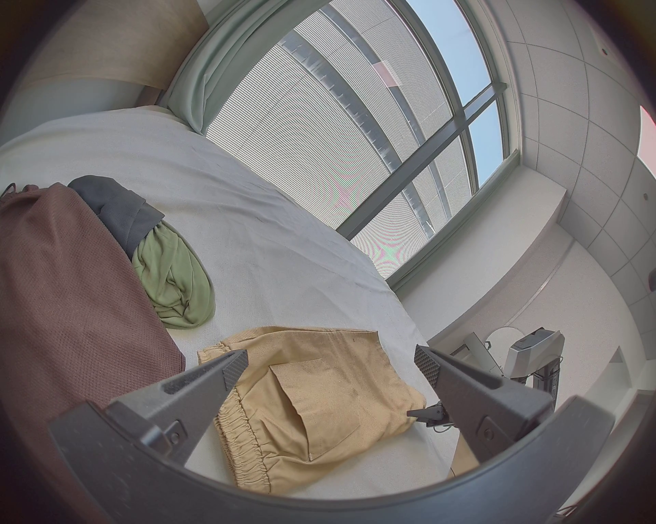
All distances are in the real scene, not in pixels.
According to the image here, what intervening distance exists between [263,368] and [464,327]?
2674 millimetres

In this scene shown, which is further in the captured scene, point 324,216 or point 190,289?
point 324,216

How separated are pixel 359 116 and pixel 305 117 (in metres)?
0.387

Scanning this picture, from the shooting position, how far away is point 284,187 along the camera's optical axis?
1167 millimetres

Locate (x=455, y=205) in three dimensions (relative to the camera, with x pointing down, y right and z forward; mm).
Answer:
(-704, 1566, 1828)

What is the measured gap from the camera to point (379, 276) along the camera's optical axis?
1430mm

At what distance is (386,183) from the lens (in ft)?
4.739

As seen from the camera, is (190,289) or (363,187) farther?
(363,187)

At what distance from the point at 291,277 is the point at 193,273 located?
0.831ft

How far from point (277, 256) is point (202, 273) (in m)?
0.246

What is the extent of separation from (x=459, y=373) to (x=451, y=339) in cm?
268.0

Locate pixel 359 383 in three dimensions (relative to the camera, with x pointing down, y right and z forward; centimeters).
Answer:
(24.0, 6.3, 30.3)

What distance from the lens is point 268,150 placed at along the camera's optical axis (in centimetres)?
95.2

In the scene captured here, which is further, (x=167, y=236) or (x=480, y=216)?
(x=480, y=216)

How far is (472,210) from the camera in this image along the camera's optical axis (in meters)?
1.715

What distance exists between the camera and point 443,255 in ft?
6.407

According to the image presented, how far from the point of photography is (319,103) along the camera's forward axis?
85.9 cm

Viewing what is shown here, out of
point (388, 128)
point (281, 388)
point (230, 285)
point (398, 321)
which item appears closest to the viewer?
point (281, 388)

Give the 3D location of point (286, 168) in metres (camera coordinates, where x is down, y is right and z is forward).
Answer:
(-0.626, -0.278, 1.080)

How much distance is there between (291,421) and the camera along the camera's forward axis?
0.144m

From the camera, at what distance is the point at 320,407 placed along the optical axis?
179mm

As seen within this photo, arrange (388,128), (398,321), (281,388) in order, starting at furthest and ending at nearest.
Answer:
(388,128)
(398,321)
(281,388)

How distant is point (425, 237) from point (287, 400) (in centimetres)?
224.3
